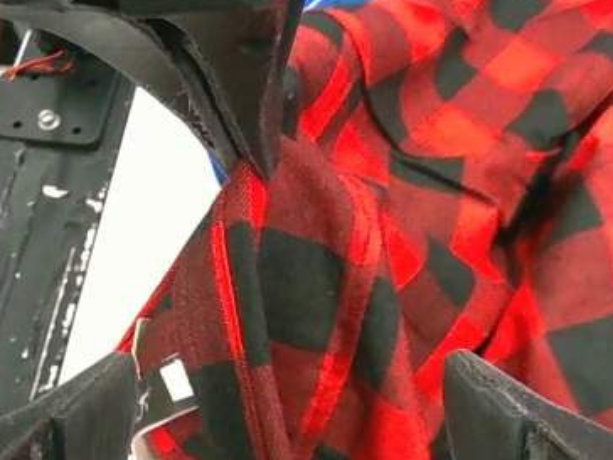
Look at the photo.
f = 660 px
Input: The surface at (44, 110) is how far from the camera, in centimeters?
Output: 44.5
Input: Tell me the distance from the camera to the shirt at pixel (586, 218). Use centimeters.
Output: 30.4
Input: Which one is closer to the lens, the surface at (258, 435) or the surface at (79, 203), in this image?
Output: surface at (258, 435)
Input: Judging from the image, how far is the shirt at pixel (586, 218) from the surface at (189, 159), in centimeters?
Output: 24.6
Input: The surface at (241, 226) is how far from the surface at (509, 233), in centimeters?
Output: 21.5
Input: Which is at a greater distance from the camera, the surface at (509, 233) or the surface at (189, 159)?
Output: surface at (189, 159)
